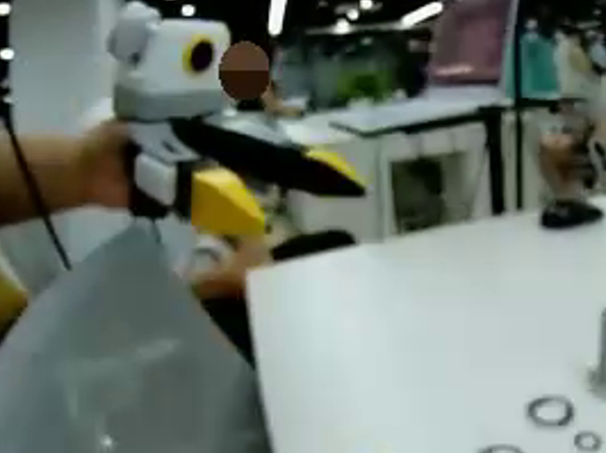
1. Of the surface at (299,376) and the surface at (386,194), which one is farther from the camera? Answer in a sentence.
The surface at (386,194) is more distant.
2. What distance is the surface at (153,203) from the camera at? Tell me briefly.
Estimated at 0.281 m.
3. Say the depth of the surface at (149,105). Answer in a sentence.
The camera is 0.289 m from the surface at (149,105).
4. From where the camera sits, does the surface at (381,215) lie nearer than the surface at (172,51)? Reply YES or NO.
NO
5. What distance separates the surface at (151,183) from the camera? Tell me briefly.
About 0.262 m.
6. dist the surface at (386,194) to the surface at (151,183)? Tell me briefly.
~1.959 m
